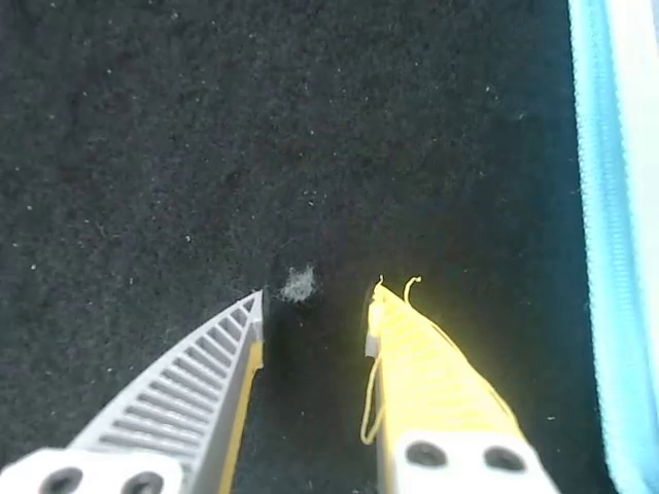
Q: How far off is the surface at (396, 211) from whoever took this picture? Measure in mm.
A: approx. 134 millimetres
Q: Of the two, the surface at (146, 259) and the surface at (138, 432), which one is farther back?
A: the surface at (146, 259)
Q: What's the camera's distance to the surface at (421, 122)? Measure in mm.
A: approx. 135 millimetres
Q: distance camera the surface at (405, 216)
Measure in mm.
A: approx. 134 millimetres
Q: How far into the scene is the surface at (430, 206), counting from the camera? Measure in mm.
A: approx. 134 millimetres
Q: Depth reading at the surface at (203, 184)? Measure in mm.
A: approx. 132 millimetres
